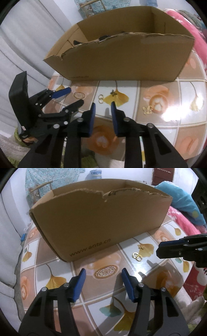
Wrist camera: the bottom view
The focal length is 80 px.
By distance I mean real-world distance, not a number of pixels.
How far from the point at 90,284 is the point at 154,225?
8.05 inches

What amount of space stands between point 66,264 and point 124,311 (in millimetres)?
121

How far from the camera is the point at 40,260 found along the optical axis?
13.1 centimetres

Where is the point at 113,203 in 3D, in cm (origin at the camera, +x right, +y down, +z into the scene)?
(1.0, -5.3, 7.7)

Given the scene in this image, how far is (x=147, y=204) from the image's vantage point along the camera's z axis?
0.099 m

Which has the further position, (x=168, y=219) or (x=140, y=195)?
(x=168, y=219)

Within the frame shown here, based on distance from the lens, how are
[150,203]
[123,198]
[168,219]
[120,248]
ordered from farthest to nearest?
[168,219]
[120,248]
[150,203]
[123,198]

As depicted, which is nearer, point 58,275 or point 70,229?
point 70,229

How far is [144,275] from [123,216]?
99 mm

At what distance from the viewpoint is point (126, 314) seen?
0.082 meters

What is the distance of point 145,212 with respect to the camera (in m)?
0.113

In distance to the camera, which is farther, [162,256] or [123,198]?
[162,256]

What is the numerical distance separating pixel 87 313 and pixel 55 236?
0.108m

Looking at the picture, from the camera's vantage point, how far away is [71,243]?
0.099 meters

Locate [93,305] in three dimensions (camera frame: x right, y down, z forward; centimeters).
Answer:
(-1.5, 7.6, 9.1)

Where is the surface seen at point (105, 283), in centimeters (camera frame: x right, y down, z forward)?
(0.2, 4.8, 11.1)

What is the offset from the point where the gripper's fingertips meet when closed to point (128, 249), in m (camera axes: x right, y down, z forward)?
(0.047, -0.037, 0.016)

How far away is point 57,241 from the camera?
0.085 metres

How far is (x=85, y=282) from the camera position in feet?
0.368

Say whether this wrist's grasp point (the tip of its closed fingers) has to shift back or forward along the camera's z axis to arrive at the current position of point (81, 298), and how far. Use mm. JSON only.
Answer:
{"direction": "back", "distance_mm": 34}

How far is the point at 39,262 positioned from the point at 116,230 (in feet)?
0.549

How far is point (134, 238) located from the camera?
16.4cm

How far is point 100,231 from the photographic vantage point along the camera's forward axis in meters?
0.107

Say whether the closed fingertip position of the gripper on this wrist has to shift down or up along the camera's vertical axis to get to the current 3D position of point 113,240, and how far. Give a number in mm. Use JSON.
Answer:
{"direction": "up", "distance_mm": 52}

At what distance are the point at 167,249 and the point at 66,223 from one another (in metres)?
0.140

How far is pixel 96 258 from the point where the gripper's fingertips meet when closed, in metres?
0.025

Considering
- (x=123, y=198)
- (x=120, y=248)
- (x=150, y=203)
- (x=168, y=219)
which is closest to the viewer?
(x=123, y=198)
